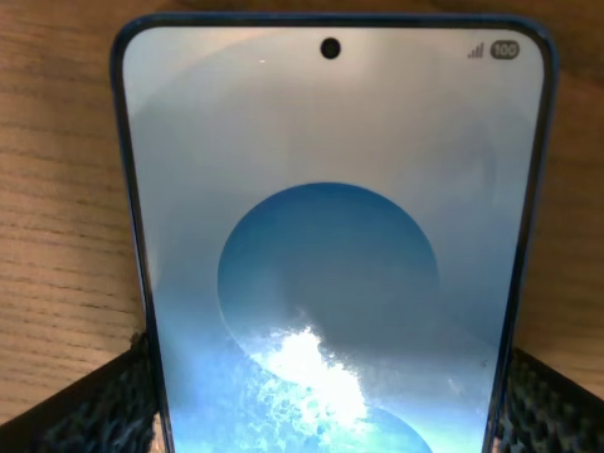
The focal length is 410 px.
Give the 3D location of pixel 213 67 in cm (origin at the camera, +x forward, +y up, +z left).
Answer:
(6.9, 2.7, 1.5)

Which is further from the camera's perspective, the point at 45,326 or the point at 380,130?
the point at 45,326

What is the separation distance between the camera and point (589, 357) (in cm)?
9.0

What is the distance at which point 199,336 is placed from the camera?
0.085 metres

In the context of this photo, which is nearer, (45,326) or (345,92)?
(345,92)

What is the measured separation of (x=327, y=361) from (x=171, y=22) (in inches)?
2.76

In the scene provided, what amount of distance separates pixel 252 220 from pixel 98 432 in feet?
0.160

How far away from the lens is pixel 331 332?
0.269ft

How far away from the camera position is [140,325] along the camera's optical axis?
3.77 inches

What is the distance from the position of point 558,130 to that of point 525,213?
0.061ft

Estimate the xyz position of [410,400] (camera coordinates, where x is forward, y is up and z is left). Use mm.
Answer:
(86, -38, -24)

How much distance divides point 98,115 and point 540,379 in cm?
10.0

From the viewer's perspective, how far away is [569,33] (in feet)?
0.231

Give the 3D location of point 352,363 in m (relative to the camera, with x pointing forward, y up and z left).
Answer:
(0.084, -0.028, -0.011)

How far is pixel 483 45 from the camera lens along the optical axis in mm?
64

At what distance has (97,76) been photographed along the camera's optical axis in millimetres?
79

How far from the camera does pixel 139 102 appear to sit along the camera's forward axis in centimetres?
7.3

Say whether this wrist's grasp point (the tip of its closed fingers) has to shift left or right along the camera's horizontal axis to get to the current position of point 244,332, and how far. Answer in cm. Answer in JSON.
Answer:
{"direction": "left", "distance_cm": 1.7}

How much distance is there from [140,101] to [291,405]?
68 millimetres

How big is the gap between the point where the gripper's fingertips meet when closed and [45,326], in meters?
0.065

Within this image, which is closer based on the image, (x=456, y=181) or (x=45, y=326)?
(x=456, y=181)

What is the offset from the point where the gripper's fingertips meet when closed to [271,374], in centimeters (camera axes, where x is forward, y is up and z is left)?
(-0.8, 0.3, 1.2)

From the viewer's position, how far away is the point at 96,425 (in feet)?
0.251

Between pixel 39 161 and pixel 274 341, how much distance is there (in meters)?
0.060
